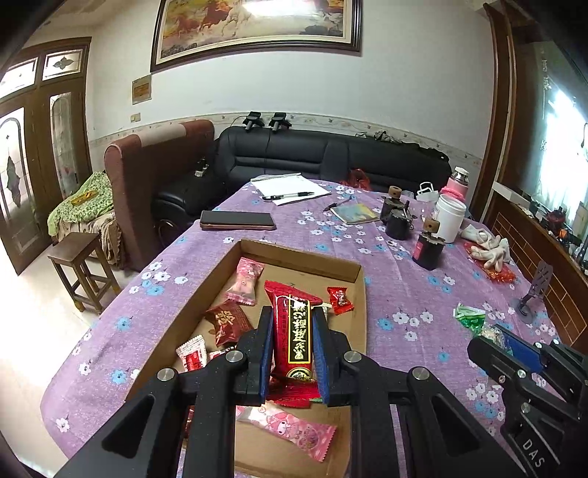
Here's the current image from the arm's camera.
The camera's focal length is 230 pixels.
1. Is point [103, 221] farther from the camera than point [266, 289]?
yes
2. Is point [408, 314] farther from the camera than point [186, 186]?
no
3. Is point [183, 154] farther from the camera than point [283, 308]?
yes
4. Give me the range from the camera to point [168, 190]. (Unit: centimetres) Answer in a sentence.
I'd estimate 120.8 cm.
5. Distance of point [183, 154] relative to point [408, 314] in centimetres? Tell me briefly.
159.9 cm
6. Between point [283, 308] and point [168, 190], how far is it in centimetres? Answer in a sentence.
My estimate is 138.7 cm.
